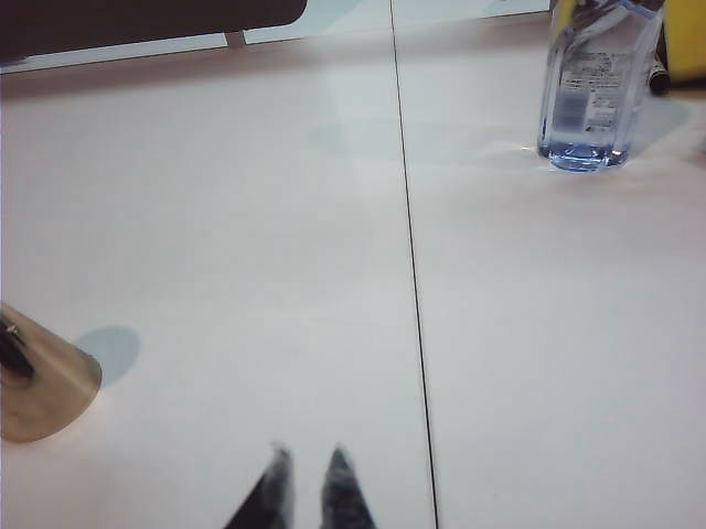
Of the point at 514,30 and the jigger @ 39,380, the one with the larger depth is the point at 514,30.
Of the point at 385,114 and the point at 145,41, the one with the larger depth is the point at 145,41.
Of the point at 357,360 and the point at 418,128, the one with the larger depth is the point at 418,128.
